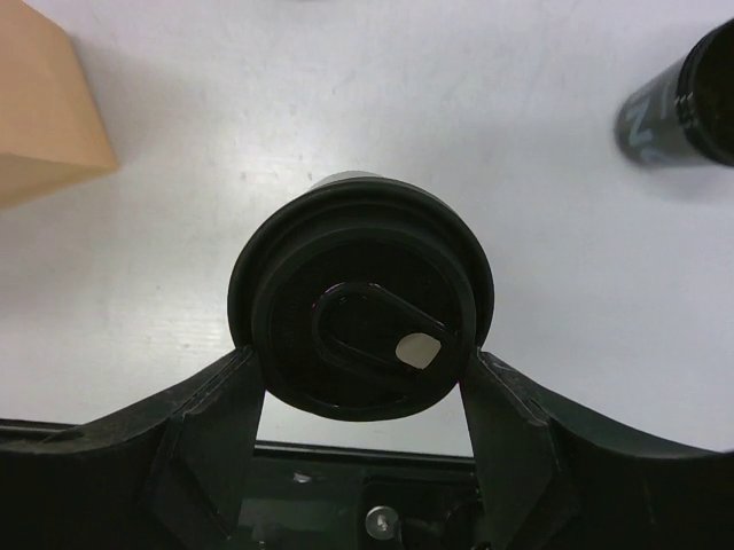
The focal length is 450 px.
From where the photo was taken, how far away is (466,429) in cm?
38.2

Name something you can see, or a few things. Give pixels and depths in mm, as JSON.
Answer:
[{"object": "takeout coffee", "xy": [360, 287], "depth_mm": 130}]

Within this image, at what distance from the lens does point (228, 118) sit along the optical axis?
357 millimetres

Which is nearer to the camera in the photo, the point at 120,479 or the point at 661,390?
the point at 120,479

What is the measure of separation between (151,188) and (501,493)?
348mm

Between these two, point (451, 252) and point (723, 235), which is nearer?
point (451, 252)

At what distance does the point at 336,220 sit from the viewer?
0.13 meters

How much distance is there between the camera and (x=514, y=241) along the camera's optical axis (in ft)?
1.21

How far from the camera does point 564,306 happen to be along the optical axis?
1.225 feet

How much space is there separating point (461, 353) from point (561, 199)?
0.28 meters

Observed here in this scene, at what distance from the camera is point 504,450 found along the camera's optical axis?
0.10 meters

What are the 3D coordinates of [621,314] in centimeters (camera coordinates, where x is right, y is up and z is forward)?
(21.4, -3.4, 37.5)

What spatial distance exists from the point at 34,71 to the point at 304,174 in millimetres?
186

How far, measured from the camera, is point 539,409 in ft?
0.29

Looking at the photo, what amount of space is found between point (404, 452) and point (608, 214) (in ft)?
0.85

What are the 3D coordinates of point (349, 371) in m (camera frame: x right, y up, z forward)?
(-0.005, -0.030, 0.138)

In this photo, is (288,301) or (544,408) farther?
(288,301)

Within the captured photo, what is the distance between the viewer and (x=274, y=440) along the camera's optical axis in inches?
14.97
